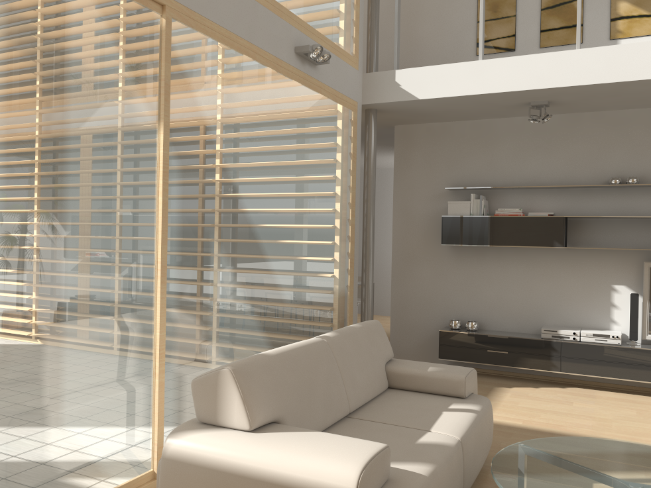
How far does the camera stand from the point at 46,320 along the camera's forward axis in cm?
260

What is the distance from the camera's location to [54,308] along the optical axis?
2.63 metres

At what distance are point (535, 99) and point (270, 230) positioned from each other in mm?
2833

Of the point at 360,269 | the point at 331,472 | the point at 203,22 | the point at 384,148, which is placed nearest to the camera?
the point at 331,472

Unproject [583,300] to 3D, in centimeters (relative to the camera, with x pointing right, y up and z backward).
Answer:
(256, -56, -583)

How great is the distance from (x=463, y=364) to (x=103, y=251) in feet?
14.8

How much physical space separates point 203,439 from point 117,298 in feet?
3.08

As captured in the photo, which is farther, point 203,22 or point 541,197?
point 541,197

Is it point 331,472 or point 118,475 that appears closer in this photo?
point 331,472

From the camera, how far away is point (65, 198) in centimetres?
267

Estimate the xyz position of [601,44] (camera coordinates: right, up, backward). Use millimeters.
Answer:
(2704, 1954, -5764)

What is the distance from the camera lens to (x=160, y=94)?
321cm

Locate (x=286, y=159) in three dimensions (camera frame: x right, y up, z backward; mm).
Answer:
(-292, 638, -4418)

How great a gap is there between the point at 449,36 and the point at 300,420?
5025 mm

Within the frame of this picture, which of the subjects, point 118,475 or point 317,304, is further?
point 317,304

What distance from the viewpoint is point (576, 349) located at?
558 cm

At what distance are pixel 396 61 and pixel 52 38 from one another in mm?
3636

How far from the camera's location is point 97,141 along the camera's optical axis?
9.29 ft

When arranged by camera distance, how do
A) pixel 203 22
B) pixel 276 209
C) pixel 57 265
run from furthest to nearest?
pixel 276 209, pixel 203 22, pixel 57 265

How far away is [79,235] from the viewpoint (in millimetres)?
2749

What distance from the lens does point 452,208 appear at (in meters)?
6.13

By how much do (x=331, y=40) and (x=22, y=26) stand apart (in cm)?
304

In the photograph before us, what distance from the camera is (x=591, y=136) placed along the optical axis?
5.80 metres
